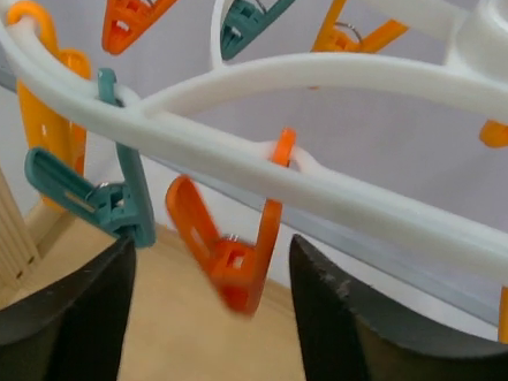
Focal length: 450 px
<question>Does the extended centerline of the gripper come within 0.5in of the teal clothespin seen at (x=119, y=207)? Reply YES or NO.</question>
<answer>NO</answer>
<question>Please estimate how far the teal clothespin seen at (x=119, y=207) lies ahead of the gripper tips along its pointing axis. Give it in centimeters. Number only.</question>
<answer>0.9</answer>
